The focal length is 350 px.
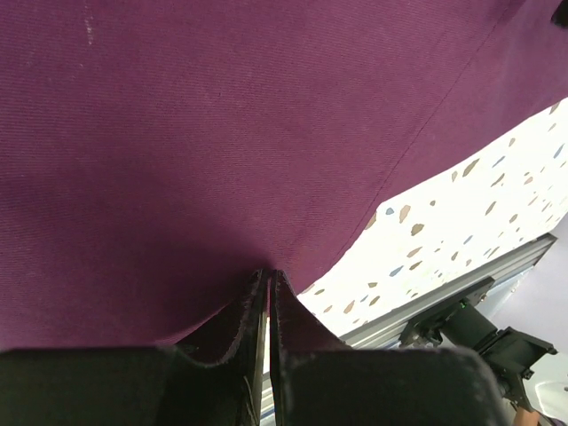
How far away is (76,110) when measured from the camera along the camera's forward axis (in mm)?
87

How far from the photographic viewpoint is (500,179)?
0.346 metres

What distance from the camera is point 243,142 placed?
11.6cm

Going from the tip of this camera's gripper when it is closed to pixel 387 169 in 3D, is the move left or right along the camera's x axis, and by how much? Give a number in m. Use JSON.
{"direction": "right", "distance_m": 0.056}

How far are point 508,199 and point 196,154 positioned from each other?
1.313ft

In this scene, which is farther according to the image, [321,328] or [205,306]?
[205,306]

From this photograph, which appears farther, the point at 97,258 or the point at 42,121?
the point at 97,258

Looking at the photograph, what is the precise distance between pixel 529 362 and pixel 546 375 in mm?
24

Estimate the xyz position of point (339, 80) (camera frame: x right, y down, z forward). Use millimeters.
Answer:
(18, -48, 123)

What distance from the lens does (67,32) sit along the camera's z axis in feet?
0.255

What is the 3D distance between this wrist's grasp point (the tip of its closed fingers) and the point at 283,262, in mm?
17

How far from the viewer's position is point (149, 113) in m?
0.096

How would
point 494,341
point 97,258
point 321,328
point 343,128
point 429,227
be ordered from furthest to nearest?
point 494,341 → point 429,227 → point 343,128 → point 97,258 → point 321,328

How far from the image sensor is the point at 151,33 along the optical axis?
0.086m

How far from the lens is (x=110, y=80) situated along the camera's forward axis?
8.7 centimetres

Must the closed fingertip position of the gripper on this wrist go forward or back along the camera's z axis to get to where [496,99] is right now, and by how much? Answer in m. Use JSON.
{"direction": "forward", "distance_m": 0.044}

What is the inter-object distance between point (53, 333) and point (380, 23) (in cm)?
15.7

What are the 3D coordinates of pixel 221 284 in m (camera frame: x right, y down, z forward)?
(-0.029, 0.030, 0.149)

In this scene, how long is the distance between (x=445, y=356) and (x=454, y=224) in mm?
358

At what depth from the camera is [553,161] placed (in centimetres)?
39.5

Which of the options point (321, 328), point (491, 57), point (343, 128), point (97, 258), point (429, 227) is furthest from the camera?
point (429, 227)

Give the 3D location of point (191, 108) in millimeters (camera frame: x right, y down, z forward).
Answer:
(-29, -31, 101)

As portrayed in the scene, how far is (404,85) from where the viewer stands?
14.2 centimetres

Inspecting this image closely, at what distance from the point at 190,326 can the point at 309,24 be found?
12.9 cm

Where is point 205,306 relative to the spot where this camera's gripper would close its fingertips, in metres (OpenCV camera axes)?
(-0.029, 0.015, 0.003)

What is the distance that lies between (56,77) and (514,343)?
1.839 feet
